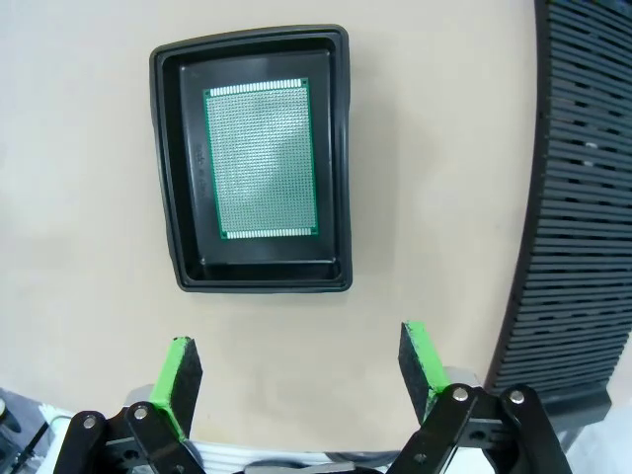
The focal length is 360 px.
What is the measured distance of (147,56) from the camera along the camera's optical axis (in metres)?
0.24

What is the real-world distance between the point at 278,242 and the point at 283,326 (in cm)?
8.0

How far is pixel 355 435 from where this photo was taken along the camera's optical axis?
14.18 inches

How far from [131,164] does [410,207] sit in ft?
0.76

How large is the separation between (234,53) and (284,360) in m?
0.27

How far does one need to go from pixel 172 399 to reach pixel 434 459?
2.97 inches

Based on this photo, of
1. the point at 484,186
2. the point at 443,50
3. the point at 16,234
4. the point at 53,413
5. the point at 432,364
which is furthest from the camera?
the point at 53,413

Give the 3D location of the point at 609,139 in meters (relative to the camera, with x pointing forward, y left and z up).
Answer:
(0.221, -0.247, 0.089)

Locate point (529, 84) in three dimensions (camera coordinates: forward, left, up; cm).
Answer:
(23.2, -17.1, 12.9)

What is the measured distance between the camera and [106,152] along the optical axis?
26.5 cm

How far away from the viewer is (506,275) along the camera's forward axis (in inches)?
11.32

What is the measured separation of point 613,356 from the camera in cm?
29.2

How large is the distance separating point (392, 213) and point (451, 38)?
147 millimetres

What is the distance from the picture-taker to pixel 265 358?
32.7cm

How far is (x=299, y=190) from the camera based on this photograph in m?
0.27

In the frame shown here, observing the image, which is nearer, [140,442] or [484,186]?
[140,442]

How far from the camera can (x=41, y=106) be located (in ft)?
0.82

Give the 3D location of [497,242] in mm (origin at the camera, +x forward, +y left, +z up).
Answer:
(278, -153, 2)

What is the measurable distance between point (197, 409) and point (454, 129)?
0.38 m

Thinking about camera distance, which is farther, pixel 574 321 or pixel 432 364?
pixel 574 321

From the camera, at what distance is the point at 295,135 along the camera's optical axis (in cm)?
25.5

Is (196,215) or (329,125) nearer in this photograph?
(329,125)

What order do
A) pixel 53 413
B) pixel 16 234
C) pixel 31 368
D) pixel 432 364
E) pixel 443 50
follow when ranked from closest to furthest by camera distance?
pixel 432 364 → pixel 443 50 → pixel 16 234 → pixel 31 368 → pixel 53 413
